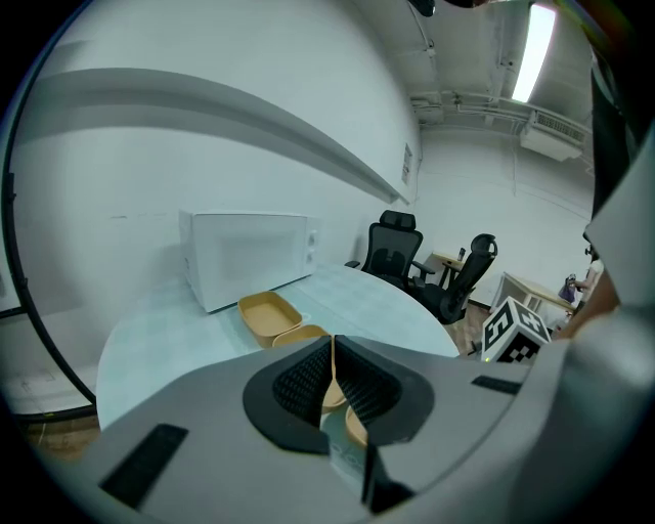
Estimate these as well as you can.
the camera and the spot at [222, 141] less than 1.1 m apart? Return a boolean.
true
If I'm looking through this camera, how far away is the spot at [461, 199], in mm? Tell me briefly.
The estimated depth of the spot at [461, 199] from the camera is 2051 mm.
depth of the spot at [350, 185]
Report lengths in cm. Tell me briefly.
The distance from the camera to the spot at [350, 185] is 129.1 cm.
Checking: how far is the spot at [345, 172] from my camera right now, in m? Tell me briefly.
The spot at [345, 172] has a depth from the camera of 1.185 m.
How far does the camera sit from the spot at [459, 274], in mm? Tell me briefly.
Relative to the camera, the spot at [459, 274] sits at a depth of 980 mm.
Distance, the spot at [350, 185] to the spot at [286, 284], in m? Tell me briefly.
Between the spot at [350, 185] and the spot at [286, 284], the distance is 1.103 m.
